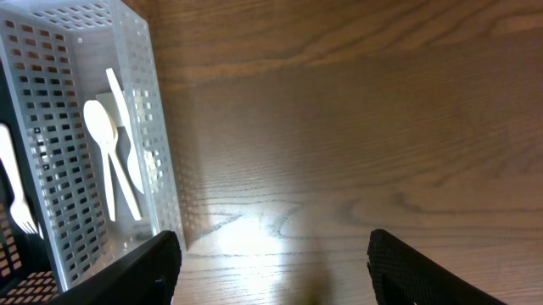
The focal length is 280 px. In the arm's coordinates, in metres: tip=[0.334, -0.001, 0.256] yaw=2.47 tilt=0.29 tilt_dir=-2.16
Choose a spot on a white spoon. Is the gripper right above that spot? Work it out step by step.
White spoon: at (100, 125)
Spot straight below the gripper: (275, 148)
Offset right in the picture ≈ -0.219 m
Offset up in the picture ≈ 0.030 m
Picture right, in the arm's axes = (cos(yaw), sin(yaw)) = (cos(2.47), sin(2.47)) = (-0.783, 0.622)
Picture up, in the arm's axes = (-sin(yaw), cos(yaw)) = (-0.622, -0.783)
Move = offset right · picture right + offset up · picture up = -0.219 · (-0.783, 0.622) + 0.030 · (-0.622, -0.783) = (0.153, -0.160) m
New position = tip + move = (0.334, -0.001) + (0.153, -0.160) = (0.487, -0.161) m
Distance to move = √(0.153² + (-0.160)²) = 0.221 m
Lined up (within 0.02 m)? 0.221 ≥ 0.02, so no
